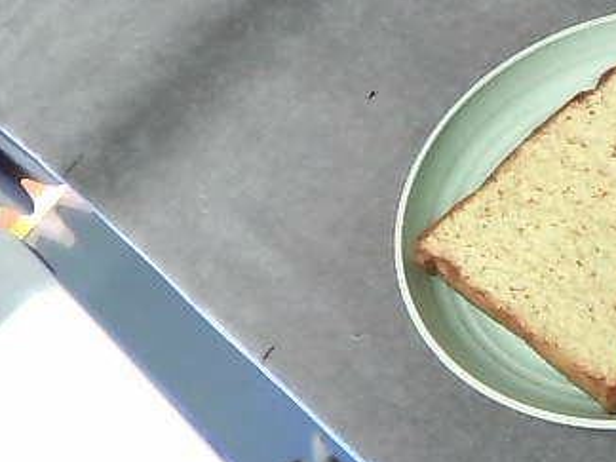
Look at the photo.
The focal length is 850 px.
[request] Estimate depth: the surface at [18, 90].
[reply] 63.5 centimeters
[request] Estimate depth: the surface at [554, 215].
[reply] 36.9 centimeters
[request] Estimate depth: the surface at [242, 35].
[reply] 55.5 centimeters
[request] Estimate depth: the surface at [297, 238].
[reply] 45.5 centimeters
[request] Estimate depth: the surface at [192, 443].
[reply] 41.8 centimeters
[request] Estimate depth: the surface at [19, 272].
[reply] 53.2 centimeters
